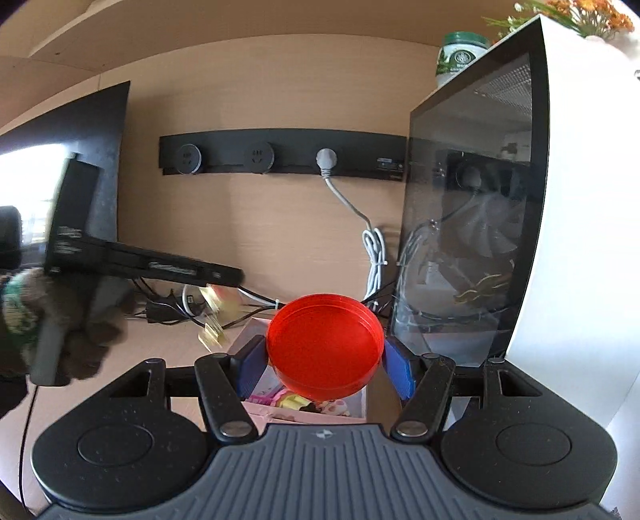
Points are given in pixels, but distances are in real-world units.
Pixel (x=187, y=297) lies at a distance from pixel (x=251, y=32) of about 56.5 centimeters.
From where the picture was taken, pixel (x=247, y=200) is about 55.0 centimeters away.
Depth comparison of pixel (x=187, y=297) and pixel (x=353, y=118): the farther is pixel (x=187, y=297).
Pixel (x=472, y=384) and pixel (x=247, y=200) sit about 53.7 centimeters from each other.
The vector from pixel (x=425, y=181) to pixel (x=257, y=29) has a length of 41.8 centimeters.
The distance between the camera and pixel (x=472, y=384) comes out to 7.8 centimeters.
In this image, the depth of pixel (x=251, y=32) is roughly 42.0 centimeters.
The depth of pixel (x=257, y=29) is 40.7 centimeters.
